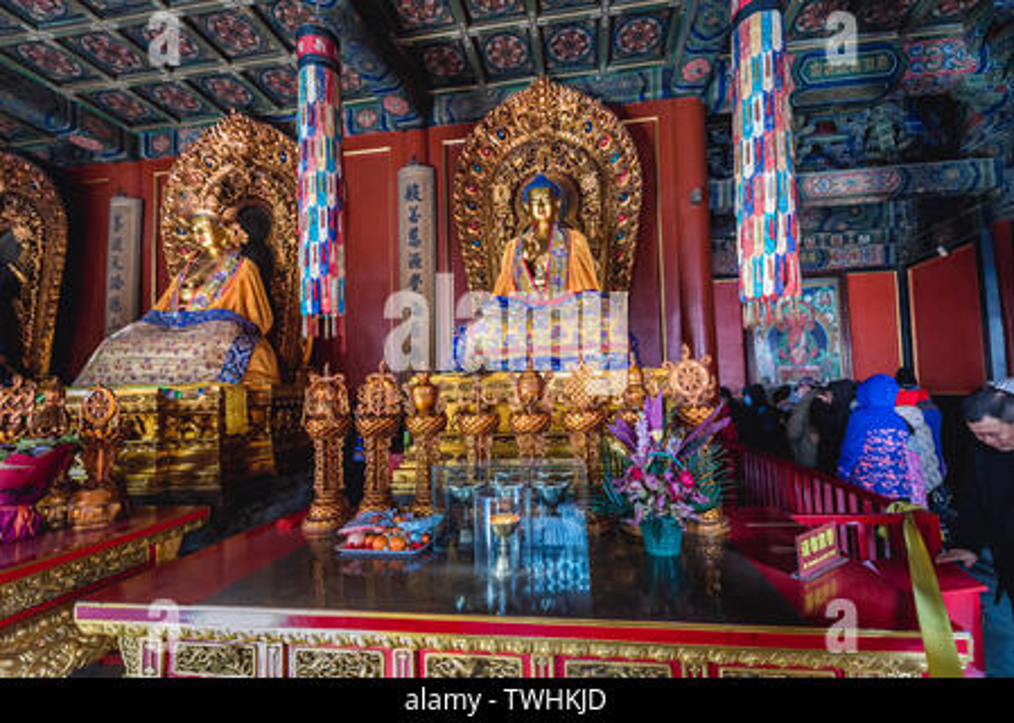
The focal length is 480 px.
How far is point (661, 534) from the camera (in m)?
1.57
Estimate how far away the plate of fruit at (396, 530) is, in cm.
172.5
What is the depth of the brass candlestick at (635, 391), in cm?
218.8
